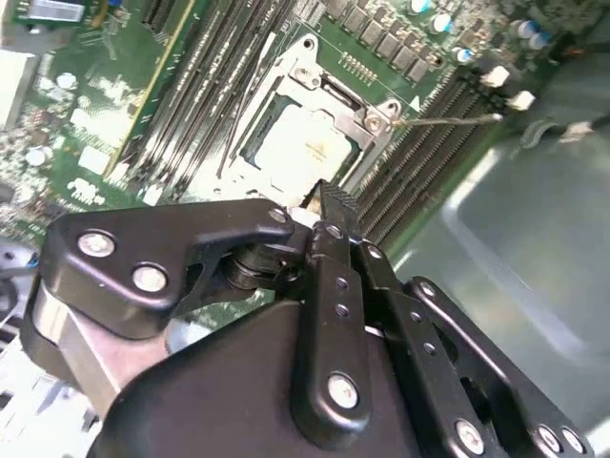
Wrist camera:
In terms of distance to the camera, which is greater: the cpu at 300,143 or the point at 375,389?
The cpu at 300,143.
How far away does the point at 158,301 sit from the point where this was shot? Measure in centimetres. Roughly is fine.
7 centimetres or so.
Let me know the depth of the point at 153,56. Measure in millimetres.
The depth is 192 millimetres.
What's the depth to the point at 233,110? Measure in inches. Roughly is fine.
Its depth is about 8 inches.
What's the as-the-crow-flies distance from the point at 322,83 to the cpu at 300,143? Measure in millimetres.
About 33 millimetres apart.
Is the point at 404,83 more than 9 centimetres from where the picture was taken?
yes
